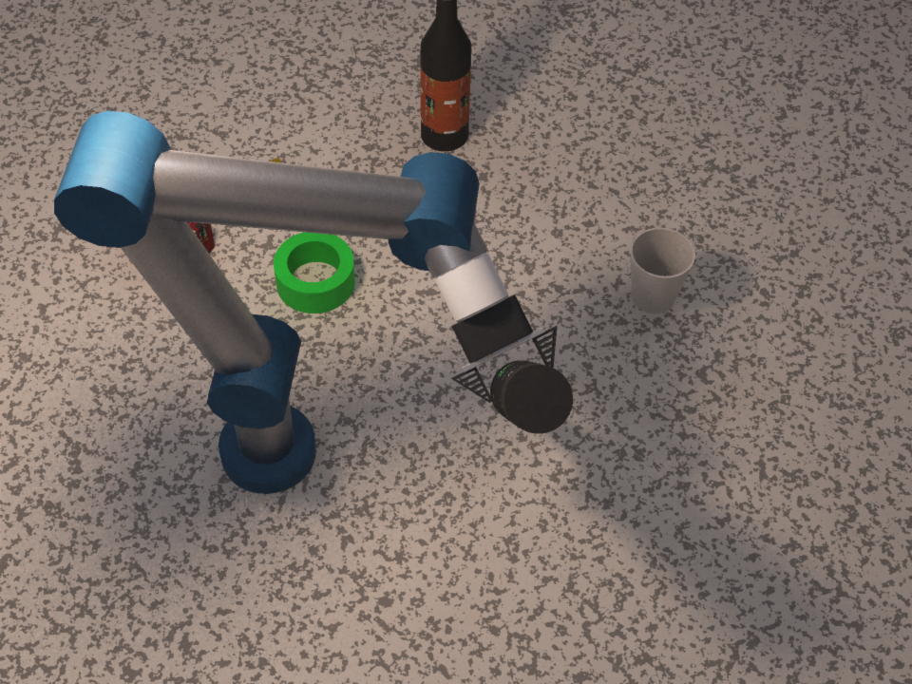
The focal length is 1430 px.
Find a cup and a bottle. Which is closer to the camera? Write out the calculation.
Cup: pixel (659, 260), depth ≈ 206.8 cm
Bottle: pixel (532, 396), depth ≈ 156.3 cm
Depths: 156.3 < 206.8
Closer to the camera: bottle
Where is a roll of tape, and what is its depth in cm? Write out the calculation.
Pixel: (314, 292)
Edge pixels: (275, 272), (353, 272)
Span in the image = 353 − 275 = 78 px
Real span ≈ 11.2 cm
Depth = focal length × real span / span in the image = 1430 × 11.2 / 78 = 205.3 cm
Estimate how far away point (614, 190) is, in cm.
220.1
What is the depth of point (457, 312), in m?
1.688
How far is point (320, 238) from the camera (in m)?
2.072
